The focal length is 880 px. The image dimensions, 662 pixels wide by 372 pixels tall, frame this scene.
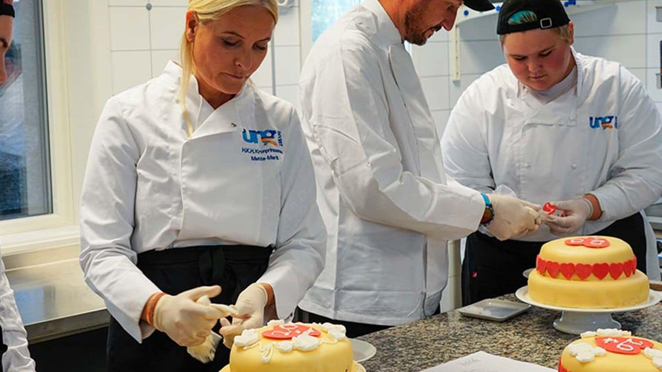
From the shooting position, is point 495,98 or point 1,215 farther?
point 1,215

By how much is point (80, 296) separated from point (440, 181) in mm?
1068

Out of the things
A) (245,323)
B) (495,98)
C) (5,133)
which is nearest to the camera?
(245,323)

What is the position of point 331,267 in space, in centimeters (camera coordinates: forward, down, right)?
(209, 19, 0)

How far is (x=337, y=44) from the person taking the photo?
2005mm

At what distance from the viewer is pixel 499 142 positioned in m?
2.45

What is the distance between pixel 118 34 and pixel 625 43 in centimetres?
231

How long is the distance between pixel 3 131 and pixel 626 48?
2.66 meters

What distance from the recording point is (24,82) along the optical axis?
2.93m

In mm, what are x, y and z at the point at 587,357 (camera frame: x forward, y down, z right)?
(1253, 242, 363)

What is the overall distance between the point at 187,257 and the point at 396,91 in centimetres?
71

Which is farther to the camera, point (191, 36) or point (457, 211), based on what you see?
point (457, 211)

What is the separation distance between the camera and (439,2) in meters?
2.06

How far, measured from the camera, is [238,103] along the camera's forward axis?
169 centimetres

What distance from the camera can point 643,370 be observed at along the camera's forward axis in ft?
4.00

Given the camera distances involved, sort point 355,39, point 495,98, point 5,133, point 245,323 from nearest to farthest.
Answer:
point 245,323
point 355,39
point 495,98
point 5,133

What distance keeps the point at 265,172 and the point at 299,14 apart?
5.49 ft

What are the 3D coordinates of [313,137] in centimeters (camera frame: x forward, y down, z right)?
(205, -11, -4)

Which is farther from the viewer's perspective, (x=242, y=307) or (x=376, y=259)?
(x=376, y=259)

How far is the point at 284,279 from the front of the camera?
1.62 m

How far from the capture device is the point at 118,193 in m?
1.60

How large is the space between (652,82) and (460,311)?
2376 millimetres

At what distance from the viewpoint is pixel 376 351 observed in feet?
5.44
